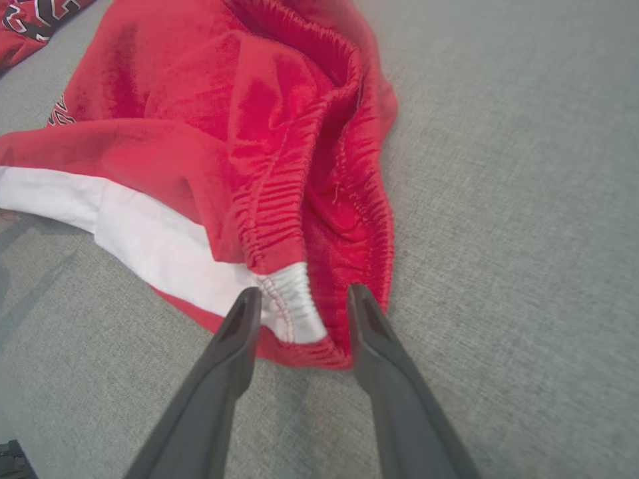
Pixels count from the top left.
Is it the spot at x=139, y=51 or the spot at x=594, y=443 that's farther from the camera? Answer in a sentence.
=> The spot at x=139, y=51 is farther.
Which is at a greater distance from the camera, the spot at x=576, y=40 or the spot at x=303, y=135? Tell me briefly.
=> Probably the spot at x=576, y=40.
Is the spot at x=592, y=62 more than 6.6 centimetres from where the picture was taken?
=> Yes.
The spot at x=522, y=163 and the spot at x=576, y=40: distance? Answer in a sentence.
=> It comes to 7.9 centimetres.
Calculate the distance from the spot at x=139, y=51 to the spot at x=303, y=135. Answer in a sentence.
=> My estimate is 10.1 centimetres.
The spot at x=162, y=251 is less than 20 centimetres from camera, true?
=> Yes.
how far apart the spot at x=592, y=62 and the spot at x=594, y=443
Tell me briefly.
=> Straight line: 14.9 centimetres.
